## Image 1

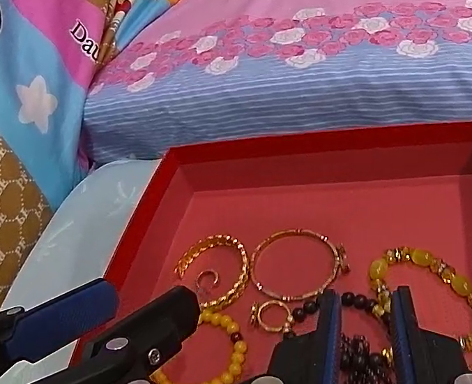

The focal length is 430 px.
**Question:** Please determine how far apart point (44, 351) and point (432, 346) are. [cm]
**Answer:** Roughly 13.9 cm in a straight line.

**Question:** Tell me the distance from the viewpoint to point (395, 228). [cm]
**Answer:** Somewhere near 26.6 cm.

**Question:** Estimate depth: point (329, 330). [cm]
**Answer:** 9.6 cm or so.

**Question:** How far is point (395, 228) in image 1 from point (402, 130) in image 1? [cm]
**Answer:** That's roughly 6.5 cm.

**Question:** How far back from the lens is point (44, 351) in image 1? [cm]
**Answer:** Estimated at 14.9 cm.

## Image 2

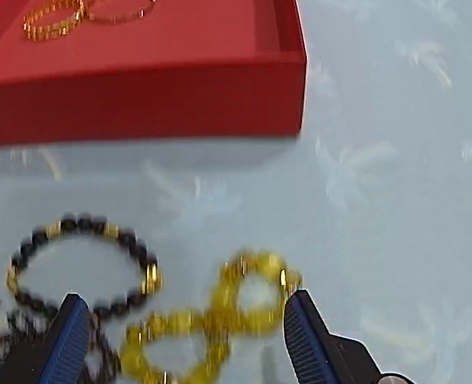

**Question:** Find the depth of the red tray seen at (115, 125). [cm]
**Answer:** I'd estimate 21.9 cm.

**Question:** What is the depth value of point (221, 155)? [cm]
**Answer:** Close to 22.2 cm.

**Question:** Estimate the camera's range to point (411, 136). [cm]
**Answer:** Somewhere near 22.5 cm.

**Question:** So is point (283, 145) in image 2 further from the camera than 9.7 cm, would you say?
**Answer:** yep

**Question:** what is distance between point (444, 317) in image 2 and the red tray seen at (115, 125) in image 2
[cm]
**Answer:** approx 18.3 cm

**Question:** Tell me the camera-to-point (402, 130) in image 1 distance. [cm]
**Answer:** Somewhere near 26.4 cm.

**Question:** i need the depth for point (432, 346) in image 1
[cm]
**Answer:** That's 8.5 cm.

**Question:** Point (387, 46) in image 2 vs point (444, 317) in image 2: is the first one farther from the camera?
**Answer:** yep

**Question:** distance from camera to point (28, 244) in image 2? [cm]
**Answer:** About 18.9 cm from the camera.

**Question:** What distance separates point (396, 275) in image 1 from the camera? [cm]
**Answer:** 24.2 cm.

